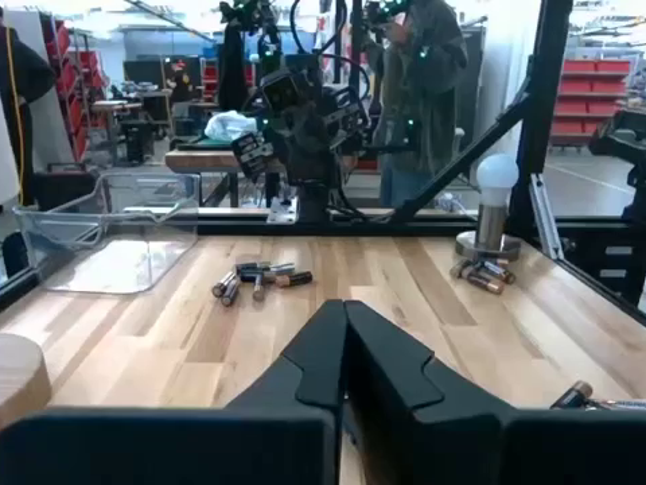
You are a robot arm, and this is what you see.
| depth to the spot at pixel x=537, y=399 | 37.2 cm |
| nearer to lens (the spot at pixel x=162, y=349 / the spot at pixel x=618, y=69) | The spot at pixel x=162, y=349 |
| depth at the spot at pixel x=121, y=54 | 451.8 cm |
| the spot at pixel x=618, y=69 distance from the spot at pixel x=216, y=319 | 434.1 cm |
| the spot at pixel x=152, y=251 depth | 64.1 cm |
